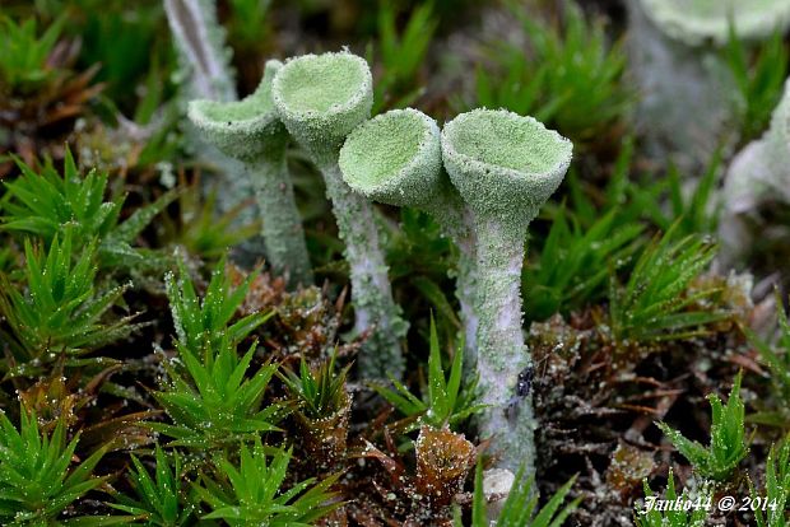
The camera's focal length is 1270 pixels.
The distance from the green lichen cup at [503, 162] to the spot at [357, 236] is 1.0 cm.
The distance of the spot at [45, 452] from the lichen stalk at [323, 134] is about 2.0 cm.
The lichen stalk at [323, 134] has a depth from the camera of 6.1 cm.
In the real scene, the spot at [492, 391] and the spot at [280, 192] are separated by 1.6 cm, point to point.
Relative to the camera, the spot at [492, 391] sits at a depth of 6.5 cm.
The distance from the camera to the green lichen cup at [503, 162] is 6.0 cm.
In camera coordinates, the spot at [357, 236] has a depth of 6.6 cm.
